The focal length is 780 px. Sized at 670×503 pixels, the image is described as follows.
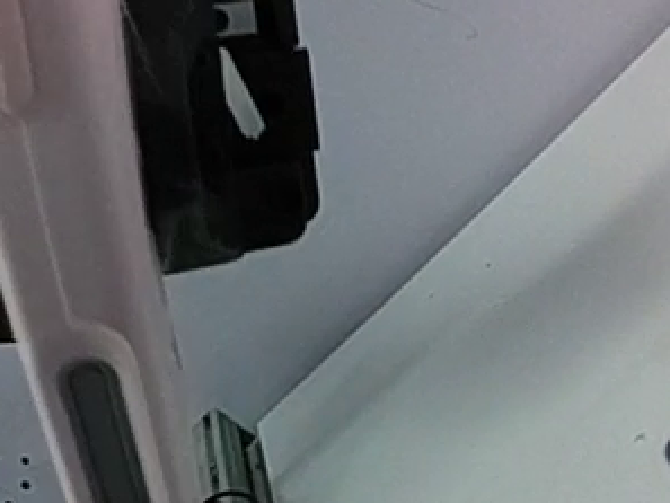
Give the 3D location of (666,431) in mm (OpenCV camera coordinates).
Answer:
(180, 94, 386)

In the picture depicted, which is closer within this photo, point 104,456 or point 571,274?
point 104,456

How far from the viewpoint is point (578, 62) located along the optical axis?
63.0 cm

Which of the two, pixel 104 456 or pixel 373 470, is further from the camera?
pixel 373 470

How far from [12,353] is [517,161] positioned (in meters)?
0.466

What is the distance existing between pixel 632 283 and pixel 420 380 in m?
0.175

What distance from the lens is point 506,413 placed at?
483 mm

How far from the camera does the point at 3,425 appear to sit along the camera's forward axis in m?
0.651

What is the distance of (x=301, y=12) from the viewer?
1.875 feet

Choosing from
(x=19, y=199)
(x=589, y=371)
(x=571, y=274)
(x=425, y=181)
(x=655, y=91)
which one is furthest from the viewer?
(x=425, y=181)

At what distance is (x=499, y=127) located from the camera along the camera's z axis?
642mm

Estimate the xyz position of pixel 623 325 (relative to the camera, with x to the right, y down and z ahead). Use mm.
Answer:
(179, 44, 457)

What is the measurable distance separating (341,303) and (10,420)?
320mm

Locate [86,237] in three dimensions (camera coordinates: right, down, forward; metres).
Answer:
(-0.020, -0.001, 0.061)

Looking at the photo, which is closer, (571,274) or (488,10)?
(571,274)

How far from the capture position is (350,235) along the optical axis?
2.151ft

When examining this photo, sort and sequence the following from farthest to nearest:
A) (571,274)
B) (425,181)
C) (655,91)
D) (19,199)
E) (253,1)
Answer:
1. (425,181)
2. (655,91)
3. (571,274)
4. (253,1)
5. (19,199)

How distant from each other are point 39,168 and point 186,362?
0.632 m

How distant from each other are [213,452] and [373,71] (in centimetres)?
35.6

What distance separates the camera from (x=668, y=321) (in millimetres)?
431

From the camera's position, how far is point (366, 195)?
0.643 m

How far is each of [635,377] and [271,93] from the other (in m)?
0.317

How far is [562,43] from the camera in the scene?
24.47 inches
